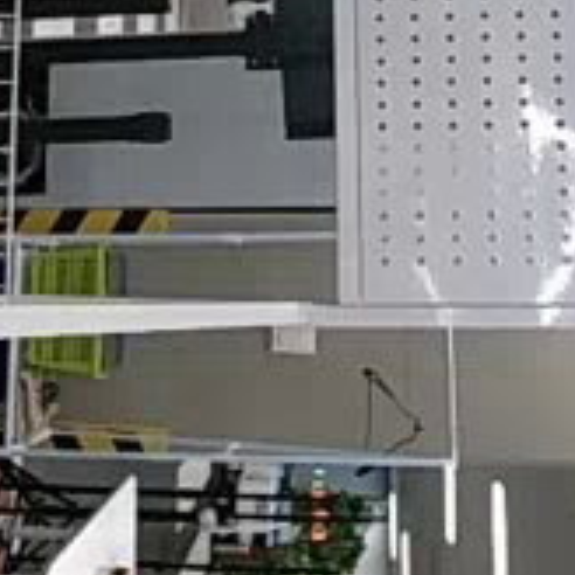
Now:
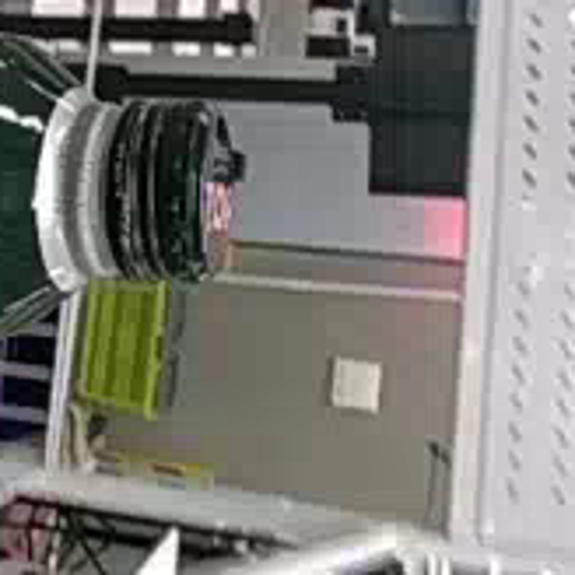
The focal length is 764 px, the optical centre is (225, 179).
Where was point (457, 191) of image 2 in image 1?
hidden
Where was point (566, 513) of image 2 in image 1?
[427, 274]
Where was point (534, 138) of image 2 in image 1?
out of view
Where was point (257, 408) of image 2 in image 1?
[203, 363]
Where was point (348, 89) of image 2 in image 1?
[260, 39]
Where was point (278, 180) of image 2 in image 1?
[205, 139]
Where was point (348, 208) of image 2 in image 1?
[272, 162]
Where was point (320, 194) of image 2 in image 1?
[245, 150]
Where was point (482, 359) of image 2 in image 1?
[353, 162]
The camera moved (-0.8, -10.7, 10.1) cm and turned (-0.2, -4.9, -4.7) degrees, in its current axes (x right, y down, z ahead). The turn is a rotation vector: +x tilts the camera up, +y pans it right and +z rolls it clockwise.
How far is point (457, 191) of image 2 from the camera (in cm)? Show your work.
Same point in image 1: hidden, so can't triangulate
Depth by eye ≈ 146.6 cm
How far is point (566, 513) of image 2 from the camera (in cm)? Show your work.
Same point in image 1: (427, 274)
Lens distortion: small
With the camera's turn undone = (427, 274) rotated by (0.2, 4.9, 4.7) degrees = (490, 293)
Shift in y = 293 − 513 = -220 px
Pixels from centre = 293 − 179 = 114 px
Depth = (focal length × move down − pixels from centre × move ahead) ÷ shift = (764 × (-10.7) − 114 × 10.1) ÷ (-220) = (-8174.8 − 1151.4) ÷ (-220) = -9326.2 ÷ (-220) = 42.4 cm
